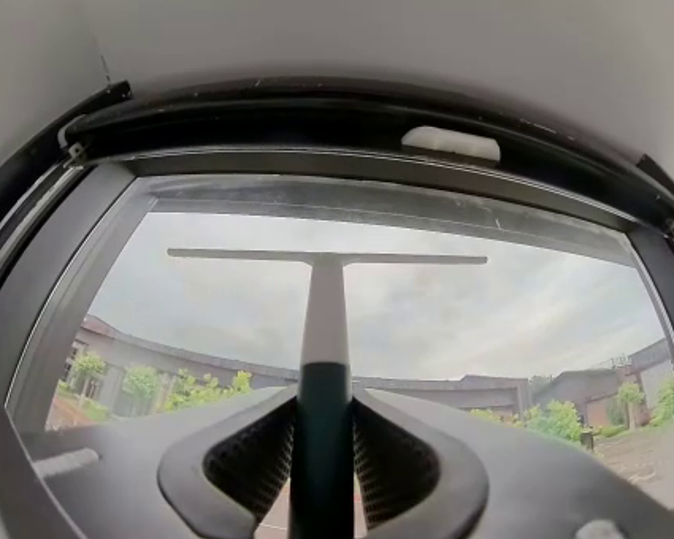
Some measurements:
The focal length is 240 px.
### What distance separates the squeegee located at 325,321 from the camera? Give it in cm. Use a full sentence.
The squeegee located at 325,321 appears at a camera distance of 11.1 centimetres.

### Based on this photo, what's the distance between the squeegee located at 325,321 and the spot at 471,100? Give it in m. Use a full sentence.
The estimated distance from the spot at 471,100 to the squeegee located at 325,321 is 0.203 metres.

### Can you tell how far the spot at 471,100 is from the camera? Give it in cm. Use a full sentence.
The z-distance from the camera to the spot at 471,100 is 15.6 centimetres.

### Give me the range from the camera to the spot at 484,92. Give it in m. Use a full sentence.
The spot at 484,92 sits 0.233 metres from the camera.

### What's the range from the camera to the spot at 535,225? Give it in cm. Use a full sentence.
From the viewpoint of this photo, the spot at 535,225 is 24.4 centimetres away.

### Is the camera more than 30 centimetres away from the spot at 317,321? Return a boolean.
false

